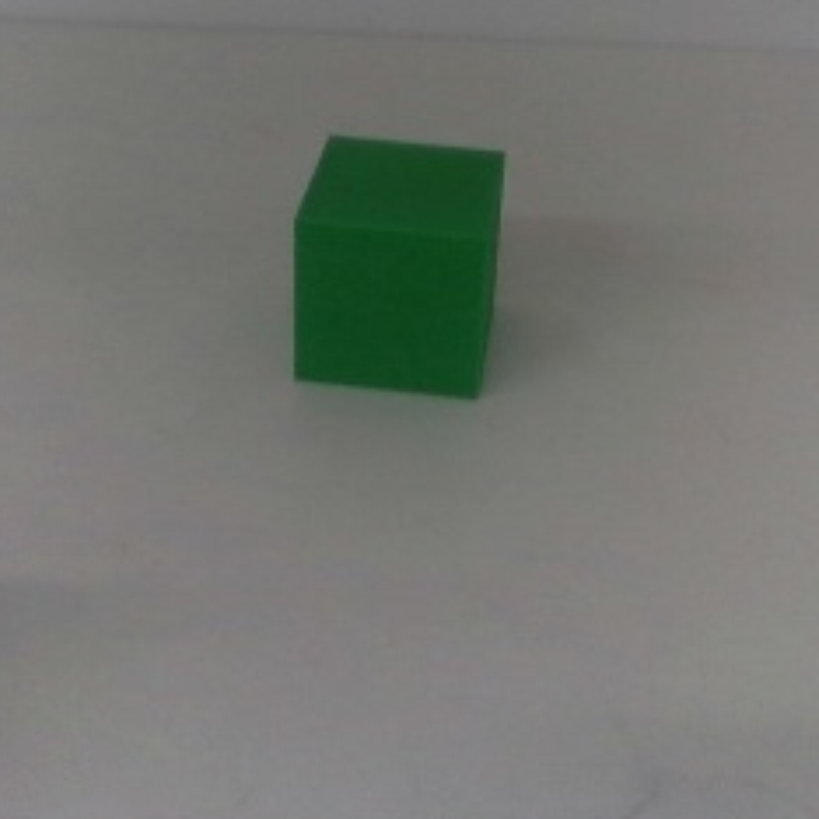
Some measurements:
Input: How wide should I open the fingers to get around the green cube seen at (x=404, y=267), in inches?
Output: ~2.1 inches.
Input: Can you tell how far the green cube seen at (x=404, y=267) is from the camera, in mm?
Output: ~412 millimetres.
